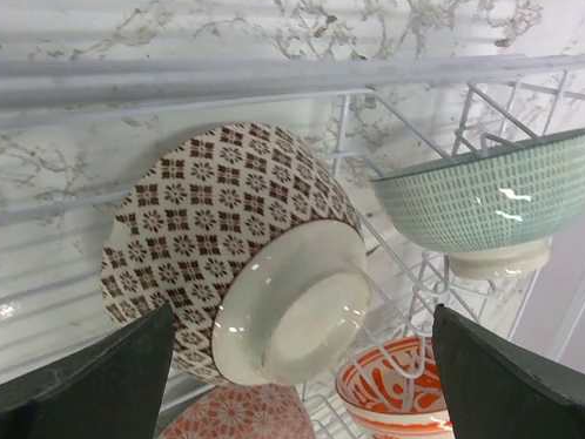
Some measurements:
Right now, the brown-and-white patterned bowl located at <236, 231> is 0.035 metres from the gripper tips.
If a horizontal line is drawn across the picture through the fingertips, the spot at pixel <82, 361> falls below it.
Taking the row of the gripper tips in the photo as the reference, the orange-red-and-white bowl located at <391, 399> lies below it.
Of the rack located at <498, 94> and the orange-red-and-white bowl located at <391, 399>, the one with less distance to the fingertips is the orange-red-and-white bowl.
